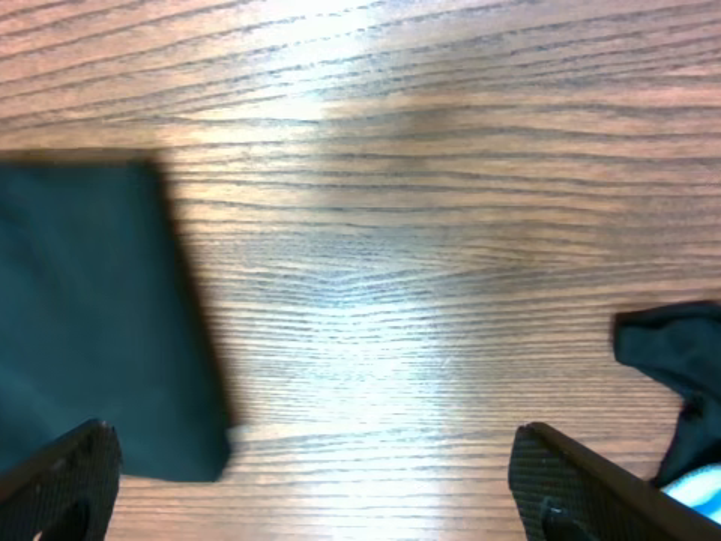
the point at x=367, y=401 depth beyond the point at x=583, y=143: 63 mm.
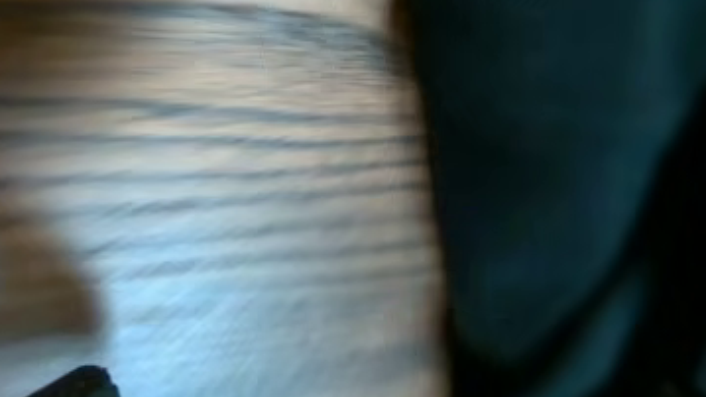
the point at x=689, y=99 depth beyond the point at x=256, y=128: 35 mm.
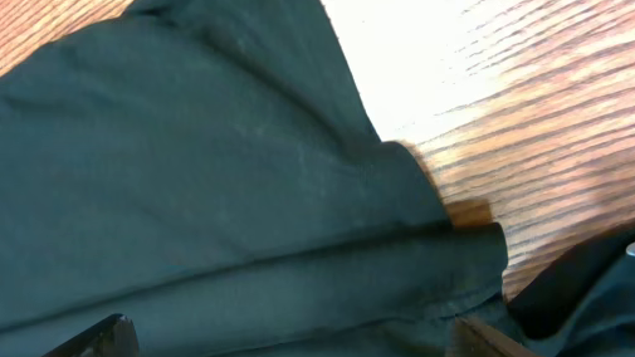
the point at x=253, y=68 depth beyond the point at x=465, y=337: 140 mm.
